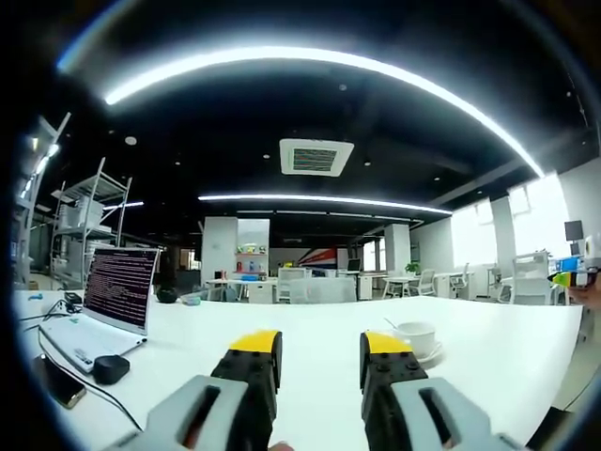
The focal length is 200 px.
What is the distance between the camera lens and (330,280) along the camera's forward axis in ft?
4.352

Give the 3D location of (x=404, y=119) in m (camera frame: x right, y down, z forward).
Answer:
(1.116, -1.556, 1.952)

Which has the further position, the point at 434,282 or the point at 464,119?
the point at 434,282

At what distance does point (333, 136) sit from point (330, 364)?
264.8 cm

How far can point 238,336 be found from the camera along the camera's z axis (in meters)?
0.519

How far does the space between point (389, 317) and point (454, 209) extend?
5738 mm

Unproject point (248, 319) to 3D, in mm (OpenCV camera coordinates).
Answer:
(-270, 307, 732)

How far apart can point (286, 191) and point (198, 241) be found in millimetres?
3024

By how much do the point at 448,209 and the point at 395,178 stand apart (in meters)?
2.731

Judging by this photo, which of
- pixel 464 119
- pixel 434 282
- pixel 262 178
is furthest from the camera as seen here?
pixel 434 282

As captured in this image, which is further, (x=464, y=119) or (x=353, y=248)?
(x=353, y=248)

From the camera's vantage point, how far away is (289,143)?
2.195 m

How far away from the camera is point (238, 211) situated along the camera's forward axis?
5.175 meters

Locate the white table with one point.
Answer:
[489, 348]

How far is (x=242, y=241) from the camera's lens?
404.6 cm

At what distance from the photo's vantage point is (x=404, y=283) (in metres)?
3.963

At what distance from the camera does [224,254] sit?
5.005 meters

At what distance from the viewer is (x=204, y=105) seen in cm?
157.2

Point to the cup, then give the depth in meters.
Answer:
(414, 336), 0.330 meters
